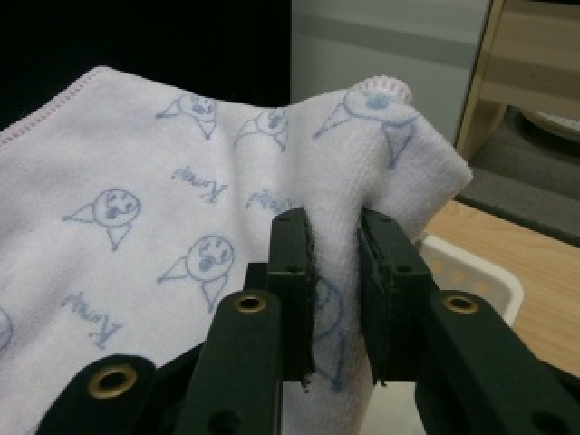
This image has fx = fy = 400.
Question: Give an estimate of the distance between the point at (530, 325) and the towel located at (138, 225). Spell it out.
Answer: Thirty centimetres.

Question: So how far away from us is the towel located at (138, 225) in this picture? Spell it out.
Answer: Fourteen centimetres.

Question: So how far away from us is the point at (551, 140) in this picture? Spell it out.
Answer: One hundred fifty-seven centimetres.

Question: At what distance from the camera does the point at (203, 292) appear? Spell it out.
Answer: Eleven centimetres.

